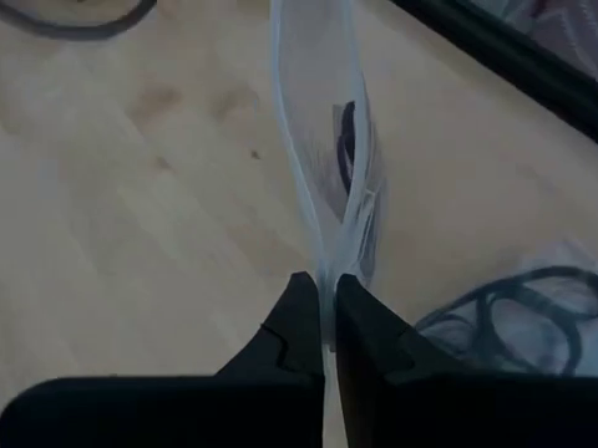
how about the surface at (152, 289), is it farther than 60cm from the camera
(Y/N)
N
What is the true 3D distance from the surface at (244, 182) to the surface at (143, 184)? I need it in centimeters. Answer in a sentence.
In the real scene, the surface at (244, 182) and the surface at (143, 184) are separated by 7.7cm, point to point.
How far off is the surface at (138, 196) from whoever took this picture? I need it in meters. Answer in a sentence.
The distance from the camera to the surface at (138, 196) is 0.291m.
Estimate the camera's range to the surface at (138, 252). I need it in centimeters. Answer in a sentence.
The surface at (138, 252) appears at a camera distance of 27.7cm.
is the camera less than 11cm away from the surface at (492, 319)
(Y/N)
N
